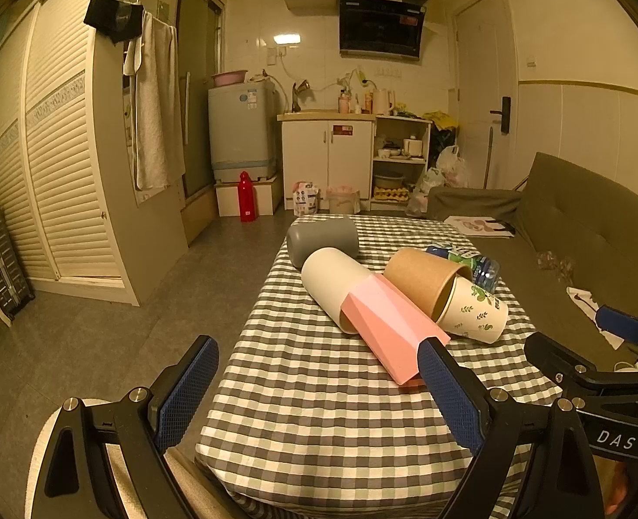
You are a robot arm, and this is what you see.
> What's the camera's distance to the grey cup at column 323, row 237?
16.0 in.
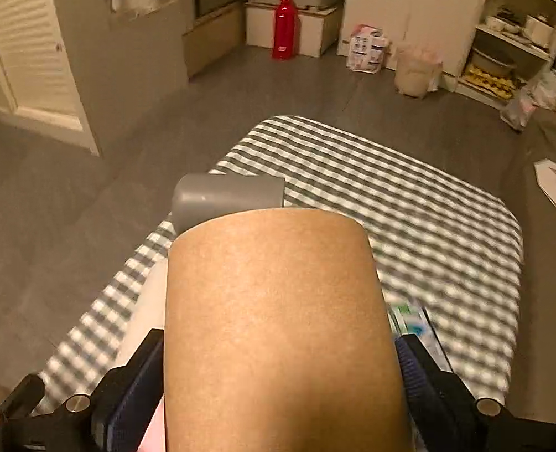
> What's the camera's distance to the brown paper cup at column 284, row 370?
3.0 in.
